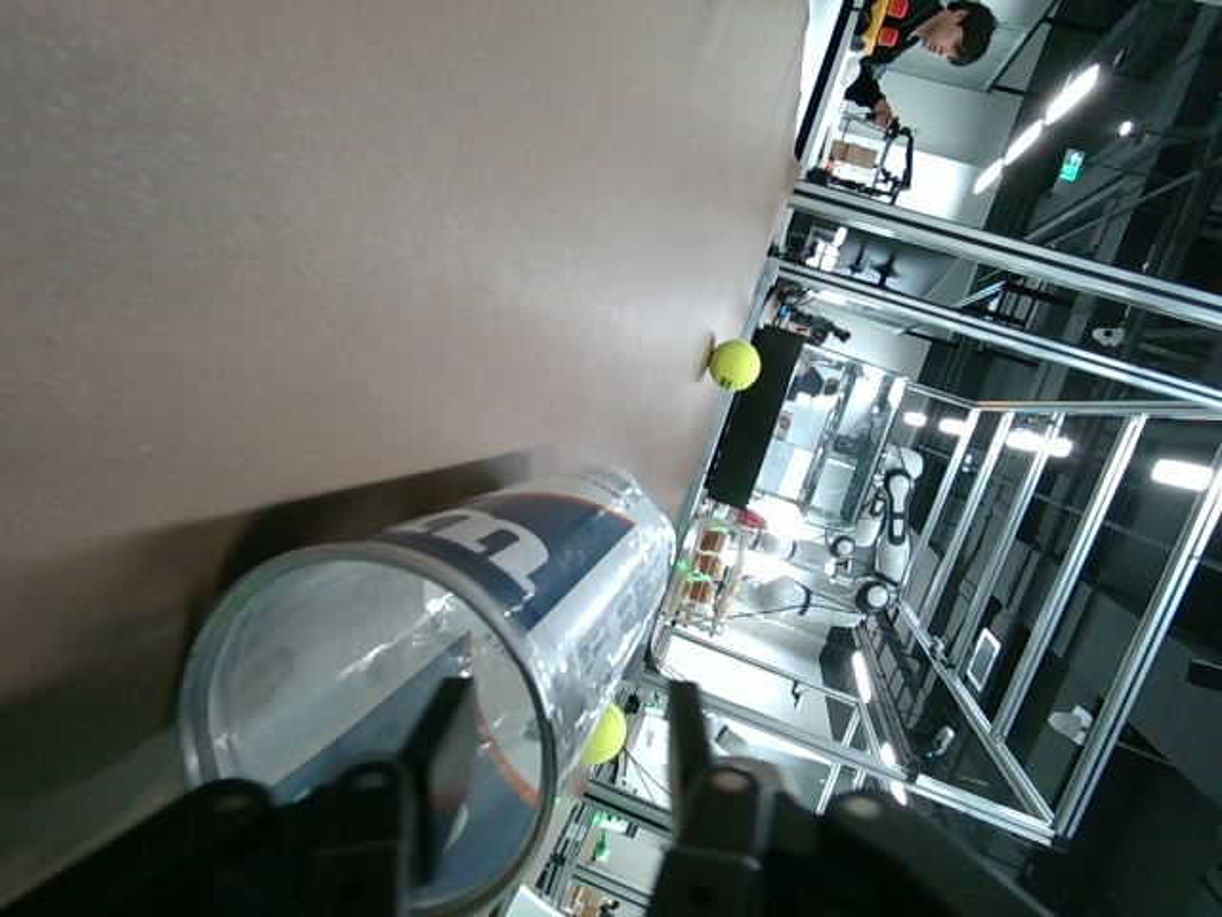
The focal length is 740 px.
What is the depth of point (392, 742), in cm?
19.6
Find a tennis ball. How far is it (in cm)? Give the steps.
Pixel: (736, 362)
Opposite edges: (718, 382), (753, 347)
Size in the image = √((753 - 718)² + (382 - 347)²) = 49 px
Real size ≈ 6.3 cm
Depth = focal length × real size / size in the image = 740 × 6.3 / 49 = 95.1 cm
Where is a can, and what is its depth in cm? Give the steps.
Pixel: (527, 587)
Opposite edges: (285, 556), (591, 732)
Size in the image = √((591 - 285)² + (732 - 556)²) = 353 px
Real size ≈ 7.3 cm
Depth = focal length × real size / size in the image = 740 × 7.3 / 353 = 15.3 cm
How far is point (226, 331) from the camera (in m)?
0.121
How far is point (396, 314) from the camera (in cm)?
17.2
